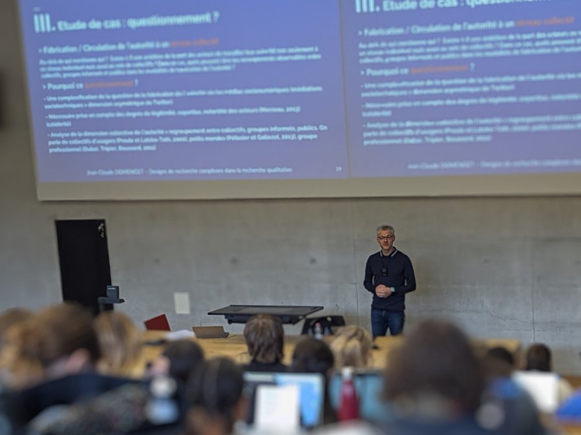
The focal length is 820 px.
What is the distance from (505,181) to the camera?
6.45m

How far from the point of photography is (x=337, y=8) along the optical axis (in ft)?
22.0

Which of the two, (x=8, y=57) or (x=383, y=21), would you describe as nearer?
(x=383, y=21)

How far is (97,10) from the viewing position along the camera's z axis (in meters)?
7.45

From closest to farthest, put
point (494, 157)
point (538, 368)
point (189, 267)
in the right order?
point (538, 368) < point (494, 157) < point (189, 267)

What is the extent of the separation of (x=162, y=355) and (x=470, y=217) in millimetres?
3831

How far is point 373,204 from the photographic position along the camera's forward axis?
6999mm

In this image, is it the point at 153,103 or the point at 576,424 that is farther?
the point at 153,103

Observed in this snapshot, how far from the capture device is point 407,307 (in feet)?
23.1

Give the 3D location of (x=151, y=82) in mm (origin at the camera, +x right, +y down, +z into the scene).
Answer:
(-1240, -1210, 7378)

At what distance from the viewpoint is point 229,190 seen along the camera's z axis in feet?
24.0

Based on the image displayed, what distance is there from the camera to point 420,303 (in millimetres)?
7005

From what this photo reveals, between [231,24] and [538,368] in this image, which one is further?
[231,24]

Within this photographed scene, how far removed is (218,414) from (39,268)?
239 inches

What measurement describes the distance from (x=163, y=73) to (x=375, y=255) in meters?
2.50

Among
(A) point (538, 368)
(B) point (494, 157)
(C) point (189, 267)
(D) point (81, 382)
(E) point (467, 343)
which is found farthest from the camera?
(C) point (189, 267)

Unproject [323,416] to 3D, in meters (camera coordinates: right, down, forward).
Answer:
(0.14, 0.85, 3.50)

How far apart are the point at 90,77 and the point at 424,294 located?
141 inches

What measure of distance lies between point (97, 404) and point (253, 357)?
1.81 metres

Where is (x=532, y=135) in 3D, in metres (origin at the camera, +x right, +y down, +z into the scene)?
(1.88, -0.64, 6.29)

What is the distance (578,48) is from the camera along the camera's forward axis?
6079 millimetres

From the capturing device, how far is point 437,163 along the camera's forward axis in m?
6.59

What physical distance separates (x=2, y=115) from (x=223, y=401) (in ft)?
20.7
